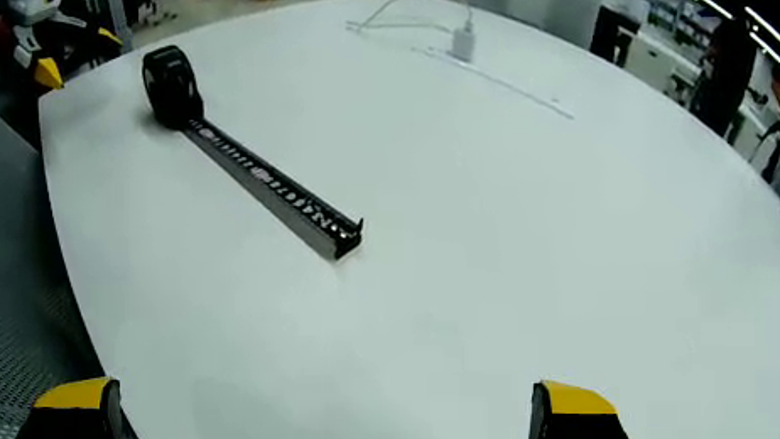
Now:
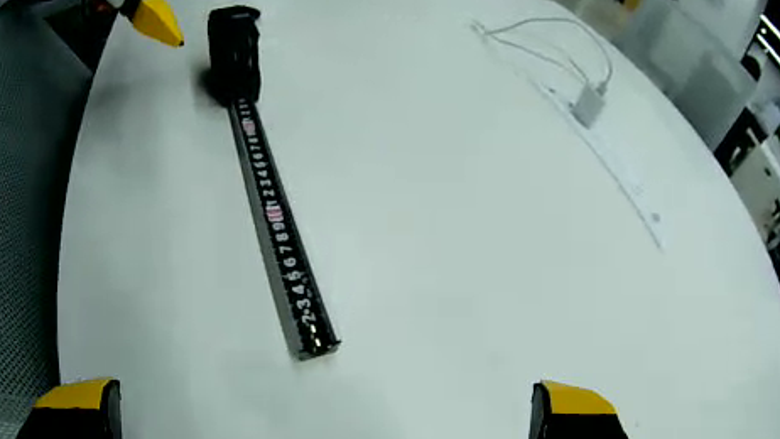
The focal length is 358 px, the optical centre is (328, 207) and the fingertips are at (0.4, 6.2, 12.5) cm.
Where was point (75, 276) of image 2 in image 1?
[90, 285]
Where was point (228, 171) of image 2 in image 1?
[204, 167]
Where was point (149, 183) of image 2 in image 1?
[136, 197]
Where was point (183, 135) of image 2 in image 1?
[148, 159]
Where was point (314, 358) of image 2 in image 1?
[348, 253]
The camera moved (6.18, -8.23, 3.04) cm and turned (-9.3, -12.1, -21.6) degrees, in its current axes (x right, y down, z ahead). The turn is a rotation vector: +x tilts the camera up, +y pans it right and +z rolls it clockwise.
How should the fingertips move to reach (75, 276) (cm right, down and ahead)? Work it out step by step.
In image 1: (90, 285)
Lens distortion: too large to triangulate
Estimated depth ≈ 20.7 cm
Right of the camera ≈ -18.2 cm
Down from the camera ≈ 4.9 cm
Offset = (right, down, depth) − fingertips = (-18.2, 4.9, 20.7) − (0.4, 6.2, 12.5) = (-18.6, -1.3, 8.2) cm
Between the fingers? no
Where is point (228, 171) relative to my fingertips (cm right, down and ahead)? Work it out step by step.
In image 1: (204, 167)
Lens distortion: small
With the camera's turn undone = (204, 167) rotated by (9.3, 12.1, 21.6) degrees = (313, 81)
Parallax in y = 81 − 171 = -90 px
Pixels from centre = 81 − 207 = -126 px
Depth = (focal length × move down − pixels from centre × move ahead) ÷ parallax = (358 × (-8.23) − (-126) × 3.04) ÷ (-90) = (-2946.34 − (-383.04)) ÷ (-90) = -2563.3 ÷ (-90) = 28.5 cm
Right of the camera ≈ -8.2 cm
Down from the camera ≈ -3.0 cm
Offset = (right, down, depth) − fingertips = (-8.2, -3.0, 28.5) − (0.4, 6.2, 12.5) = (-8.6, -9.2, 16.0) cm
Between the fingers? no
